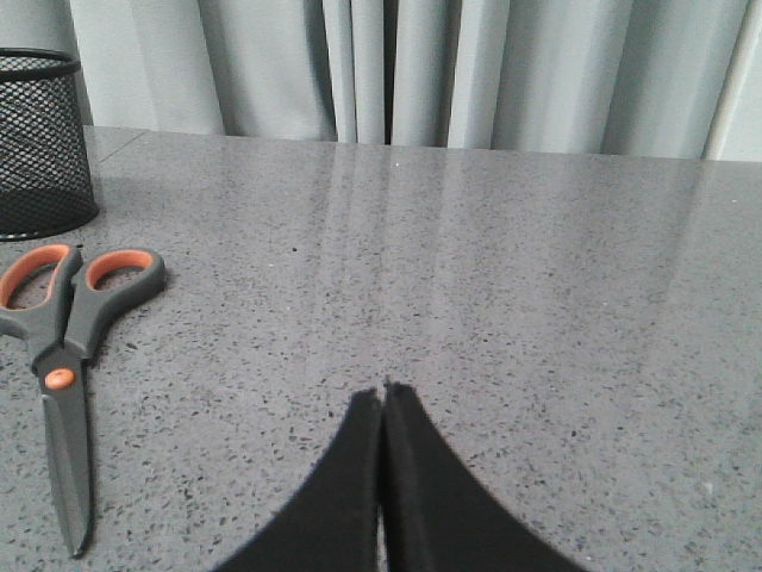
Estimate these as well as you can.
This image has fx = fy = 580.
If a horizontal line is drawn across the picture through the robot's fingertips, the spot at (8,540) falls below it.
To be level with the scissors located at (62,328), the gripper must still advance 14 centimetres.
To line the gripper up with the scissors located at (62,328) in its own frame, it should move 14 centimetres to the left and 4 centimetres down.
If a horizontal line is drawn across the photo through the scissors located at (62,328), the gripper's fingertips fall below it.
